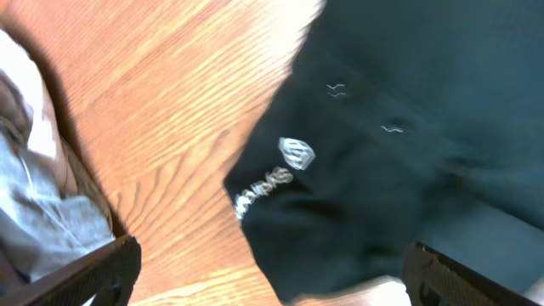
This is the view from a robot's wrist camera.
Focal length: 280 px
Input: What's the depth to the surface at (519, 26)? Use centimetres. Just the number.
Output: 16.2
Input: What's the depth to the surface at (428, 137)? Use centimetres. Just the number.
Output: 19.2
Input: What's the depth of the surface at (389, 23) in this frame? Use centimetres. Just the number.
Output: 18.1
Input: So how far away from us is the surface at (134, 22) in this picture? Use centimetres. Just the number.
Output: 23.5
Input: At what distance from the camera does the surface at (420, 15) appear? Use centimetres. Just the number.
Output: 17.5
Input: How far is the surface at (347, 144) from where the picture was taken? Use centimetres. Just the number.
Output: 20.6
Input: Let me check the distance from the surface at (114, 106) to the surface at (134, 22). Use centimetres. Just the number.
Output: 8.0
Input: Determine whether the surface at (114, 106) is positioned at a distance of less than 40cm from the camera. True or false?
Output: True.
